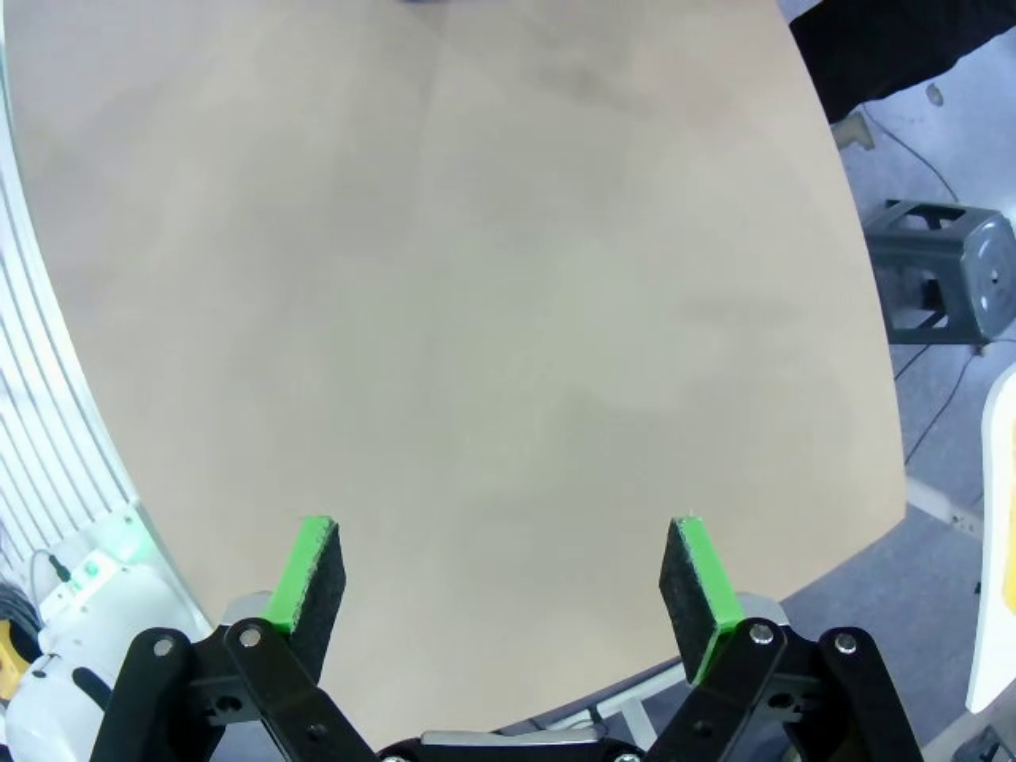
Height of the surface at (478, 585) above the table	0 cm
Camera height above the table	37 cm
